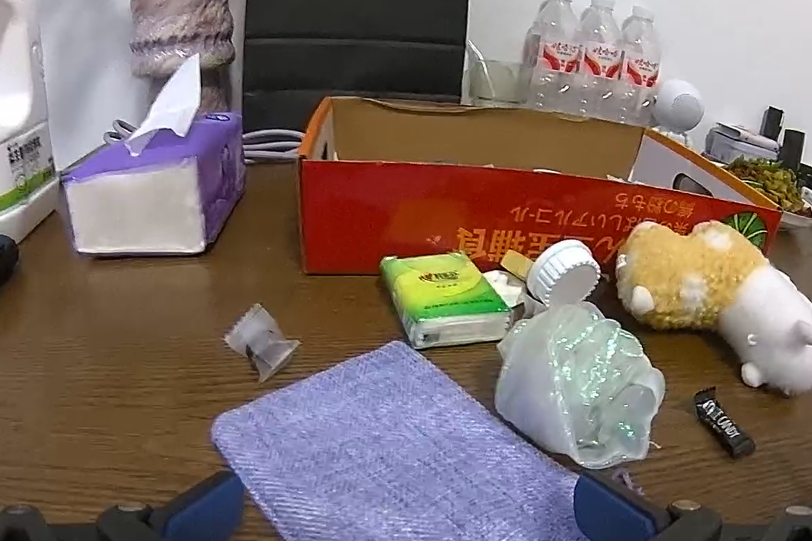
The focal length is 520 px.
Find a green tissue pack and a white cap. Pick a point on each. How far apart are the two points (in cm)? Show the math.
Green tissue pack: at (443, 299), depth ≈ 25.1 cm
White cap: at (563, 274), depth ≈ 26.8 cm
Difference across the image ≈ 6.8 cm
Depth difference = 26.8 - 25.1 = 1.7 cm
Distance = √(difference across the image² + depth difference²) = √(6.8² + 1.7²) = 7.0 cm
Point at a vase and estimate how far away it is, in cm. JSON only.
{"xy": [183, 14], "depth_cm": 46.3}
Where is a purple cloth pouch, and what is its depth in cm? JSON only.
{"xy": [412, 487], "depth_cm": 17.4}
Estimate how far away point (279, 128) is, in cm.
55.2
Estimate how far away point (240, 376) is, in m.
0.23
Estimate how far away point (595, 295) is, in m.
0.31
